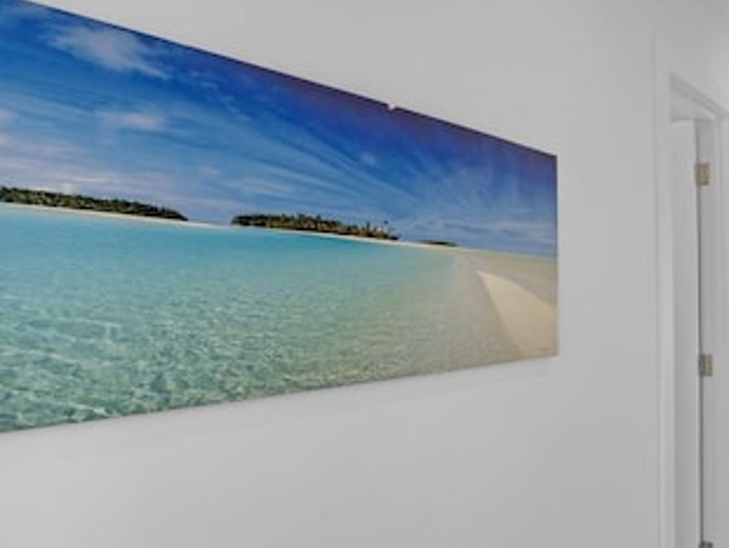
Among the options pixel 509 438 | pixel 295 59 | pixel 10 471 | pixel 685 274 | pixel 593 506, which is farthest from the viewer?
pixel 685 274

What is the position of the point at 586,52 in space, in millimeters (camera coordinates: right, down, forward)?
(630, -620, 2179)

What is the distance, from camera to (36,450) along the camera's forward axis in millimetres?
977

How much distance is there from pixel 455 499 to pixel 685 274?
2140mm

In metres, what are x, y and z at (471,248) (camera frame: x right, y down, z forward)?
(0.23, -0.05, 1.64)

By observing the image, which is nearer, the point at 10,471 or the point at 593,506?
the point at 10,471

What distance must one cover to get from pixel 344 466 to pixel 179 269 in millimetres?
494

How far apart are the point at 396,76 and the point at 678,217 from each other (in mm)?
2234

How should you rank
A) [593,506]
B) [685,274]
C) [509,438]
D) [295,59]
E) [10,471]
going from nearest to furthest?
1. [10,471]
2. [295,59]
3. [509,438]
4. [593,506]
5. [685,274]

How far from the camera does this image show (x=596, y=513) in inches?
83.9

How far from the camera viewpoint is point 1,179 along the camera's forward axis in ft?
3.07

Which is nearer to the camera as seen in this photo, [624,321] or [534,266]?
[534,266]

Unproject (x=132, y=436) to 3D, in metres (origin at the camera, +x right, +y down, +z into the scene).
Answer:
(-0.31, 0.22, 1.07)

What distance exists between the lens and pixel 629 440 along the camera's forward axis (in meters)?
2.34

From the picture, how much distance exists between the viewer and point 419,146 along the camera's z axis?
1518 mm

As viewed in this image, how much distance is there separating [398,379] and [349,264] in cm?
27

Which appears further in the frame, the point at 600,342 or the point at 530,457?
the point at 600,342

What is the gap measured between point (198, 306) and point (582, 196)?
1.32 meters

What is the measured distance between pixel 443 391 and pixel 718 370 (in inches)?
84.4

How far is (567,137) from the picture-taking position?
2.06m

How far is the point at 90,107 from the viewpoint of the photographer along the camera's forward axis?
3.37 feet

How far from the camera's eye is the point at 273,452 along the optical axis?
1260 millimetres

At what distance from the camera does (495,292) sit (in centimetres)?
170
